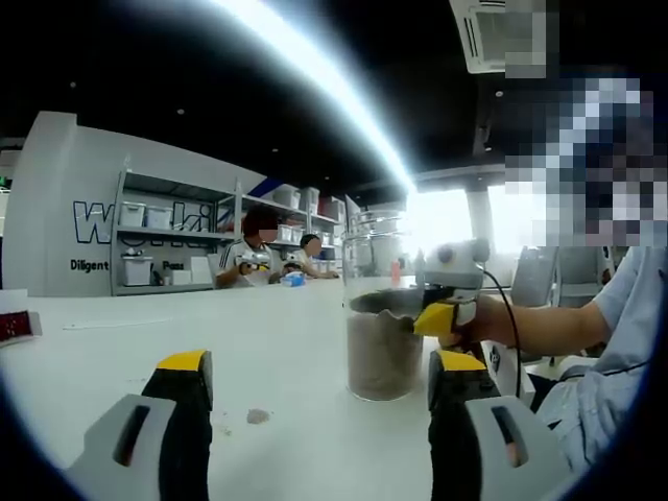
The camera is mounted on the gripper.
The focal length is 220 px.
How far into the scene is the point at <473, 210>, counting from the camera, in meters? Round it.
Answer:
4.10 meters
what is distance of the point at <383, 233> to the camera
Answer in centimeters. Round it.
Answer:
17 centimeters
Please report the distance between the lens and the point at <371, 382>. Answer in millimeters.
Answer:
173 millimeters
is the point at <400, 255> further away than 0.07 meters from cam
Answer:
yes
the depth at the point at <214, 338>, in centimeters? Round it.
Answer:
35 centimeters
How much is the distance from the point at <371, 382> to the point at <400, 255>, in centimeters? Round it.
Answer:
12 centimeters
